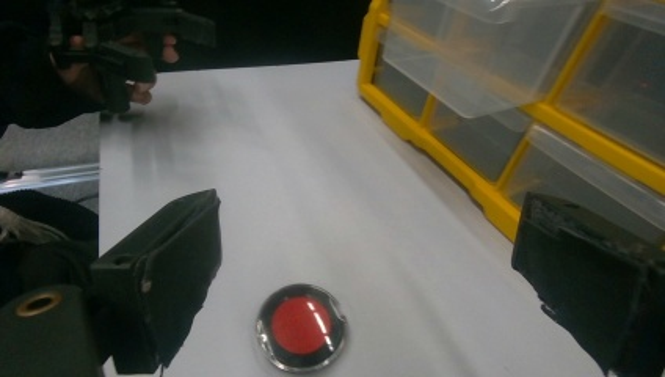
> How far off is pixel x=281, y=303 from whoever took this picture? Tell me briefly.
About 24.0 cm.
> How far off is the disc at pixel x=301, y=327 from whoever took this picture? Tell me briefly.
About 23.0 cm.
> How far off is pixel x=369, y=355 from whoever took this picture? Tell me briefly.
About 22.9 cm.
> How far off is pixel x=634, y=96 from whoever took this picture? Tell me briefly.
About 22.6 cm.
> How far off is pixel x=543, y=245 from whoever took this picture? Tell me briefly.
About 7.8 cm.
> How far off is pixel x=424, y=256 from whoever took this picture? Tell me briefly.
About 29.8 cm.
> dist pixel x=369, y=355 to the disc at pixel x=301, y=327? Answer in a sentence.
My estimate is 4.9 cm.
